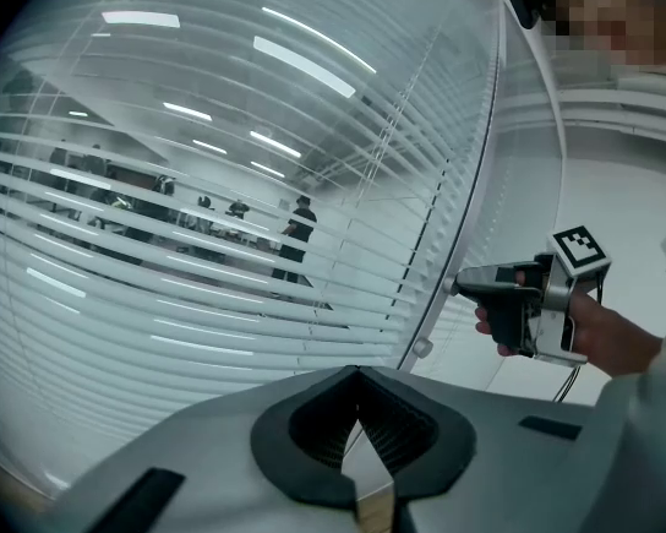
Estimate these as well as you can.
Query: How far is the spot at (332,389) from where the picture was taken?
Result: 7.6 centimetres, roughly.
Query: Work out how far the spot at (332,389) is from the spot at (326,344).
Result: Around 16.3 centimetres.
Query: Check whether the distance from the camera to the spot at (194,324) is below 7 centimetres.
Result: No
